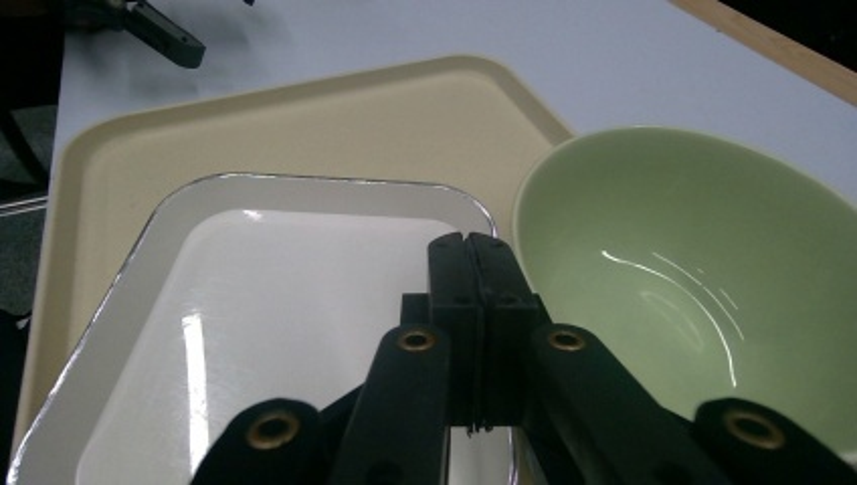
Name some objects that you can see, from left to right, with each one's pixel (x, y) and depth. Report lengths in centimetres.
white rectangular tray: [237, 294]; 19.6 cm
beige tray: [467, 124]; 27.2 cm
green bowl: [710, 267]; 18.8 cm

